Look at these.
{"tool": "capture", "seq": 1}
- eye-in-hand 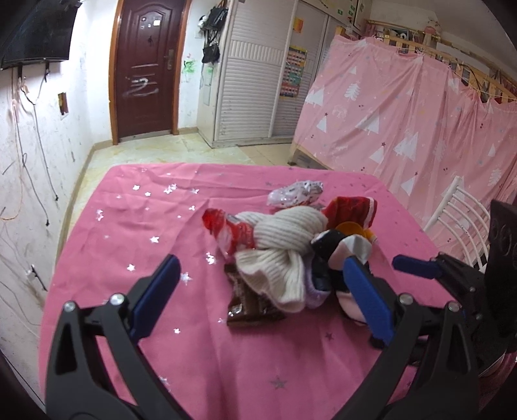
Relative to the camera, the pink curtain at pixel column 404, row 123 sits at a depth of 44 inches.
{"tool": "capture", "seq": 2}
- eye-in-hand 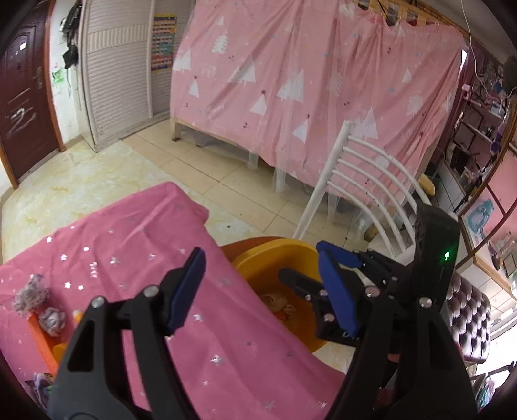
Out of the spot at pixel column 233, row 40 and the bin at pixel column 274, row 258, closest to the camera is the bin at pixel column 274, row 258.
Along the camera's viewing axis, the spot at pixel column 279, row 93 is 45 inches out.
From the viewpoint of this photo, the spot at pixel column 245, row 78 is 46 inches away.
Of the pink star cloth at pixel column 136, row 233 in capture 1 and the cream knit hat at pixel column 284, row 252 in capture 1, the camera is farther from the pink star cloth.
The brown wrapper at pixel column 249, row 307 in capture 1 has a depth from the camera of 6 inches.
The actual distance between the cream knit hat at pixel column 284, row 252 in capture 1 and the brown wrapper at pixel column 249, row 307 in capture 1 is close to 2 inches.
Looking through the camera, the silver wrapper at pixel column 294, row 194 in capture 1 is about 10 inches away.
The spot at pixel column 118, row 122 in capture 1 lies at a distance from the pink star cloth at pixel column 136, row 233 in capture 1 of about 100 inches.
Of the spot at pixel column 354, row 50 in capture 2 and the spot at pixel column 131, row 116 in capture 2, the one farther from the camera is the spot at pixel column 131, row 116 in capture 2.
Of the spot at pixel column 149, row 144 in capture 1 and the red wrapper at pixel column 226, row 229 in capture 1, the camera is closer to the red wrapper at pixel column 226, row 229 in capture 1.
